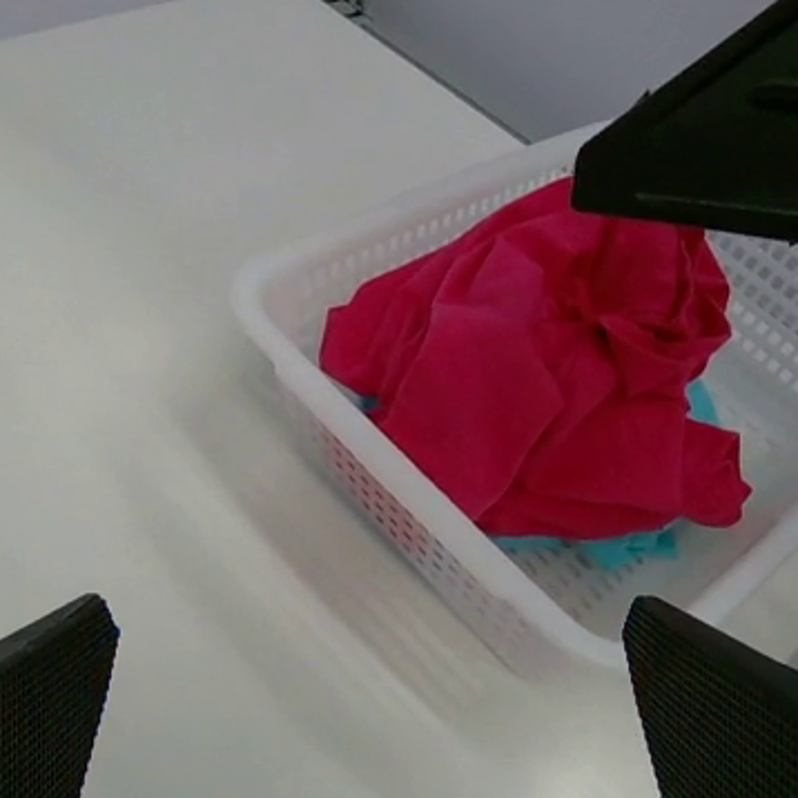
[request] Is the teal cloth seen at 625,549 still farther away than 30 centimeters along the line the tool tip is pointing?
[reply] nope
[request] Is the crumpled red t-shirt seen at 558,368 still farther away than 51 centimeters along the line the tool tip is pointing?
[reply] nope
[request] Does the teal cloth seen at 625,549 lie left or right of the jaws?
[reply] right
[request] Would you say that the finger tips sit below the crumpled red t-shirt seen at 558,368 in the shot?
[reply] yep
